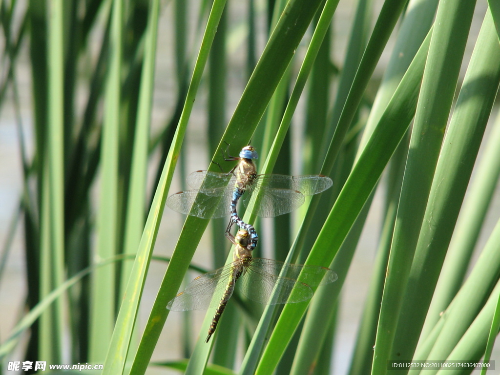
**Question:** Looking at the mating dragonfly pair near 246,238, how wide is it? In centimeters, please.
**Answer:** 8.8 cm

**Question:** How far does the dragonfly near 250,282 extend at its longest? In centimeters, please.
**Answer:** 8.0 cm

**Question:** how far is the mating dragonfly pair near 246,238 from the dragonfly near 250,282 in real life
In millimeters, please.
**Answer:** 25 mm

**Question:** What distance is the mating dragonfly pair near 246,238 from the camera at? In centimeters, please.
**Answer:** 30.4 cm

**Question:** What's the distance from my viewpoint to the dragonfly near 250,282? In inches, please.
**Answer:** 12.3 in

